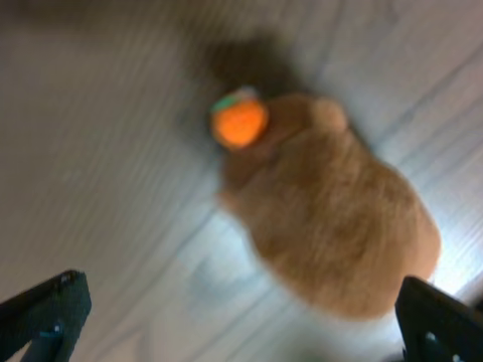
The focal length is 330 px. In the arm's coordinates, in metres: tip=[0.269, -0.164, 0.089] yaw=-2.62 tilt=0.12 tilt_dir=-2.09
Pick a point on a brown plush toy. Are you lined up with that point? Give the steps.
Brown plush toy: at (329, 210)
Spot straight below the gripper: (221, 176)
Gap right in the picture ≈ 0.044 m
Gap up in the picture ≈ 0.005 m (measured in the arm's xy plane; from this camera angle, the point appears below the landing spot)
Picture right, in the arm's axes = (cos(yaw), sin(yaw)) = (cos(-2.62), sin(-2.62)) = (-0.867, -0.498)
Picture up, in the arm's axes = (-sin(yaw), cos(yaw)) = (0.498, -0.867)
Move = gap right · picture right + gap up · picture up = 0.044 · (-0.867, -0.498) + 0.005 · (0.498, -0.867) = (-0.036, -0.026) m
Target = tip + move = (0.269, -0.164) + (-0.036, -0.026) = (0.233, -0.190) m
Distance to move = √((-0.036)² + (-0.026)²) = 0.044 m
Lined up (within 0.02 m)? 0.044 ≥ 0.02, so no
